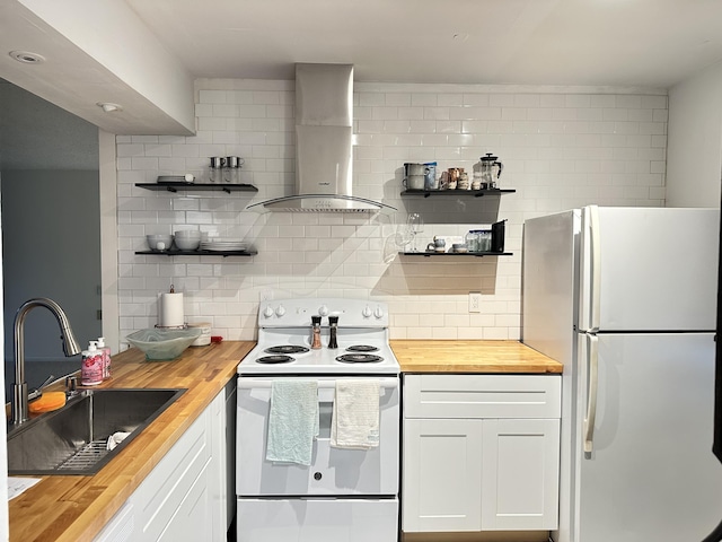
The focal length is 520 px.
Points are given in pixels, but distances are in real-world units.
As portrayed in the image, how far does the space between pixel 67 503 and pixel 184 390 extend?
0.92 meters

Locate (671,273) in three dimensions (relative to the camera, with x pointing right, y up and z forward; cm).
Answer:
(140, -1, 233)

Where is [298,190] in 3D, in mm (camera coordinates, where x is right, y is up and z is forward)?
(-349, 450, 2883)

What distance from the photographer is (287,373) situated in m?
2.51

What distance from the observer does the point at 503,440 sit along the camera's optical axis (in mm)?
2553

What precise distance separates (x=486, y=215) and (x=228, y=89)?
5.71ft

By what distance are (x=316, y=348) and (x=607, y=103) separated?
91.7 inches

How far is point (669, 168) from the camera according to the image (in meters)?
3.19

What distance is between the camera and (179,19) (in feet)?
7.47

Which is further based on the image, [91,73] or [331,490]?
[331,490]

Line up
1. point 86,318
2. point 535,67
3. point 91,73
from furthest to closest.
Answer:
point 86,318 > point 535,67 > point 91,73

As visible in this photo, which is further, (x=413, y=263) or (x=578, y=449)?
(x=413, y=263)

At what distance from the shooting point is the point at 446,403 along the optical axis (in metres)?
2.55

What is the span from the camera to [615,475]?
2379 millimetres

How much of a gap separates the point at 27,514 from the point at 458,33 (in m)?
2.39

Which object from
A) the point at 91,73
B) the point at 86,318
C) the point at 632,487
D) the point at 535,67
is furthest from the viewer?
the point at 86,318

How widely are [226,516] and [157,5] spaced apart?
89.3 inches

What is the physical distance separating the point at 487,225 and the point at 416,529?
175 cm

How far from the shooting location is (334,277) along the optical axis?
3178 mm

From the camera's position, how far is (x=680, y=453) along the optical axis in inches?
93.4

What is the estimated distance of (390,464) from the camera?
2502 mm

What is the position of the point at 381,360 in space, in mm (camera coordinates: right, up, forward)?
(106, -456, 2625)

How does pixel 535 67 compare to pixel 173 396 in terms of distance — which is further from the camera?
pixel 535 67
